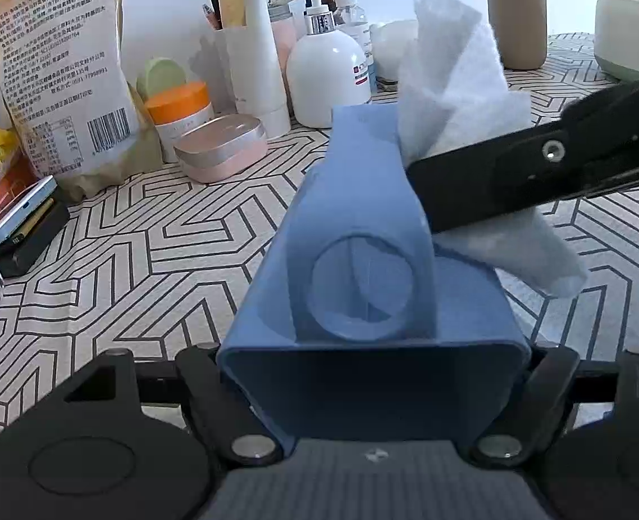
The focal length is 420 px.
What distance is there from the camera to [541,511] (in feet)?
0.146

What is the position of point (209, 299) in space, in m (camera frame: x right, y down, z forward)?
(-0.058, 0.021, 0.217)

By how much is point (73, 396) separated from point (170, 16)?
467 mm

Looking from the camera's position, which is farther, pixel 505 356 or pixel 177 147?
pixel 177 147

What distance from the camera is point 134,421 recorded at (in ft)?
0.224

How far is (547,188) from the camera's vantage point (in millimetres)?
83

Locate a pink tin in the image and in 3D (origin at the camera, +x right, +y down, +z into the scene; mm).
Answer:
(220, 152), at (-78, -82, 314)

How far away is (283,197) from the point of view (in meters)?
0.286

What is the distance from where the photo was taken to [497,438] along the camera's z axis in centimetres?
6.1

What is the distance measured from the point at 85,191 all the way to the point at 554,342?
15.28 inches

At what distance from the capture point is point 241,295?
21.6cm

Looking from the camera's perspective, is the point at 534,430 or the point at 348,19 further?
the point at 348,19

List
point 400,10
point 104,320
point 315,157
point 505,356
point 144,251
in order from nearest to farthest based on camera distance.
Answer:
point 505,356 < point 104,320 < point 144,251 < point 315,157 < point 400,10

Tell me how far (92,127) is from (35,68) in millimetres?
88

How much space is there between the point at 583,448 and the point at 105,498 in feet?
0.244

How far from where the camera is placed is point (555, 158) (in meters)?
0.080

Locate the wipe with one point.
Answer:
(453, 76)

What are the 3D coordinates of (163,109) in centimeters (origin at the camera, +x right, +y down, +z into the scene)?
(-14.7, -13.4, 35.0)

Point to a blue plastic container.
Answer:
[369,239]

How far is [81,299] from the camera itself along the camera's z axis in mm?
238

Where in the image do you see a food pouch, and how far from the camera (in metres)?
[60,65], 0.291 metres

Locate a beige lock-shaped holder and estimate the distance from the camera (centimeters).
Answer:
(515,14), 39.4 centimeters
